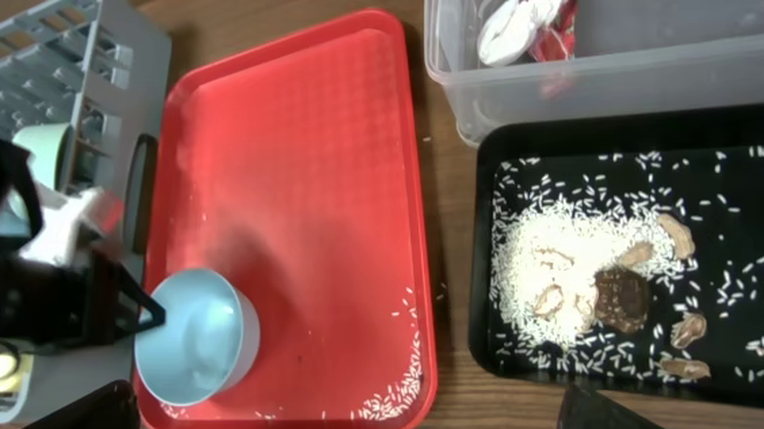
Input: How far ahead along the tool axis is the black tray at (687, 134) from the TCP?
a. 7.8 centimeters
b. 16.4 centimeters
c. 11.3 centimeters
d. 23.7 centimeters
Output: d
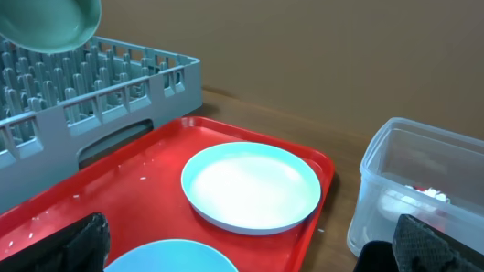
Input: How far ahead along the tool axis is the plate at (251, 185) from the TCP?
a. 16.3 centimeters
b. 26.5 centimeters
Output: b
